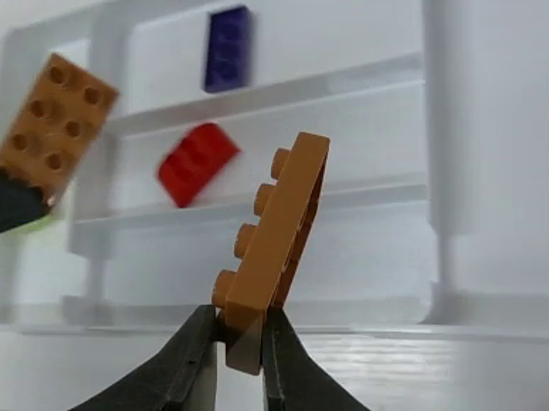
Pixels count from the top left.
Looking at this image, is the red brick at x=197, y=162 too wide for a gripper whose fingers open to 8 centimeters? True or false?
Answer:
False
Considering only the vertical axis of the image, is the dark blue brick at x=229, y=48 down or up from the red brick at x=197, y=162?
Answer:
Up
